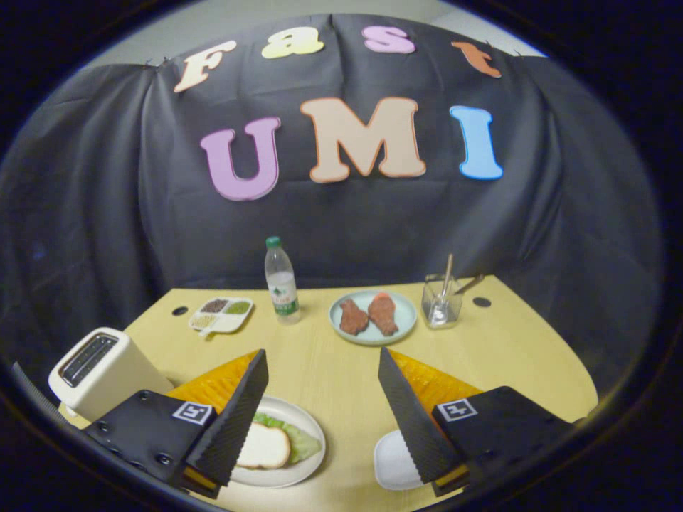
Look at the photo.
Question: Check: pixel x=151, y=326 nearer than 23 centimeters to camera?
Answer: no

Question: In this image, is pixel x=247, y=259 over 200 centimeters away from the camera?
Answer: no

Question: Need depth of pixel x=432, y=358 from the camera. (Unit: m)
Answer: 0.40 meters

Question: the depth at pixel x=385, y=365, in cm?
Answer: 12 centimeters

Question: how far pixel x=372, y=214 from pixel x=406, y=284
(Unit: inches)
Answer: 11 inches

